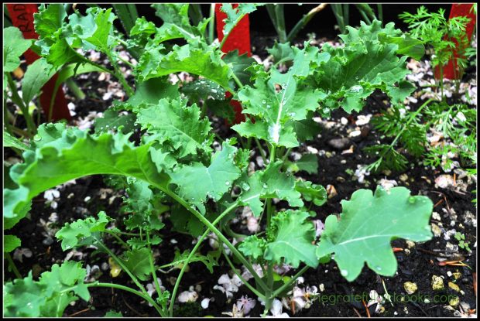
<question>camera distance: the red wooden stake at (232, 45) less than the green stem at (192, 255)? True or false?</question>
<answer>false</answer>
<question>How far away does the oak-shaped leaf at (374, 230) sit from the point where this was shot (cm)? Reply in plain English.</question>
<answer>57.5 centimetres, roughly.</answer>
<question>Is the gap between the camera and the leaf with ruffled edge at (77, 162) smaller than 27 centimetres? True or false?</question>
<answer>false</answer>
